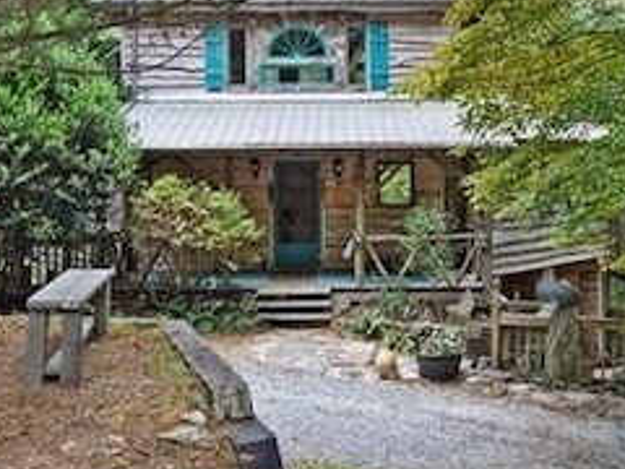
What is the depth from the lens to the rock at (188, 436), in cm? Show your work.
Edges: (158, 433), (213, 439)
Physical size parallel to the image plane ≈ 24.7 cm
Apparent size = sqrt((213 - 158)^2 + (439 - 433)^2) = 55 px
Focal length ≈ 950 px
Distance = focal length * physical size / apparent size = 950 * 24.7 / 55 = 426.6 cm
